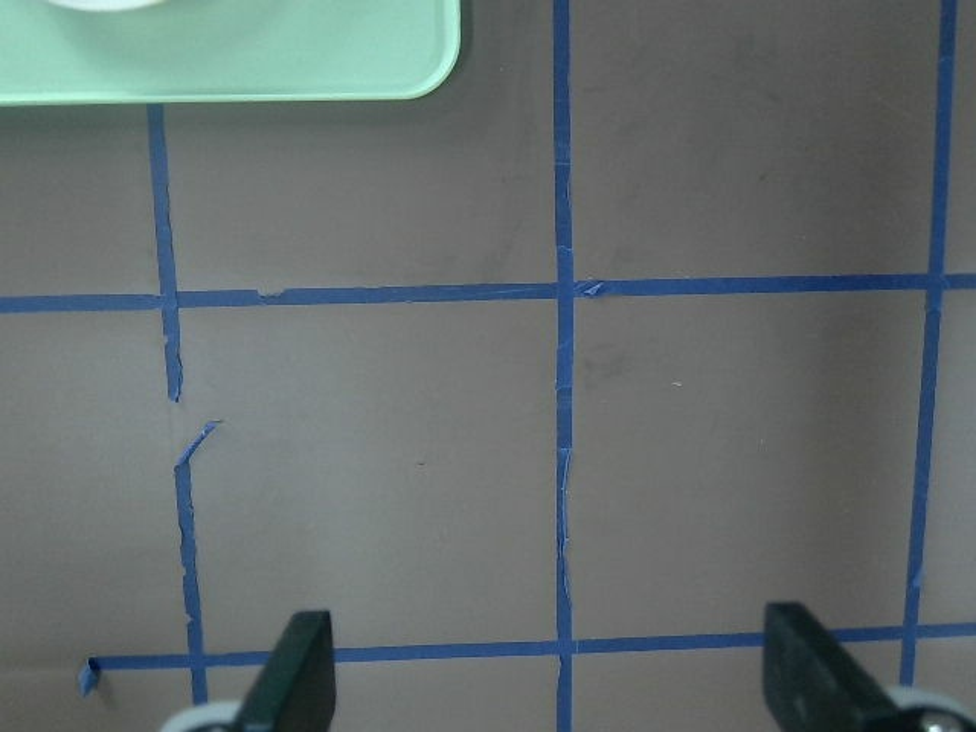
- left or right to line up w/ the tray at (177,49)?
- Left
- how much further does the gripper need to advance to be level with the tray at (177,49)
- 270 mm
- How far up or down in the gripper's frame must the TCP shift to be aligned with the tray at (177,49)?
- 215 mm up
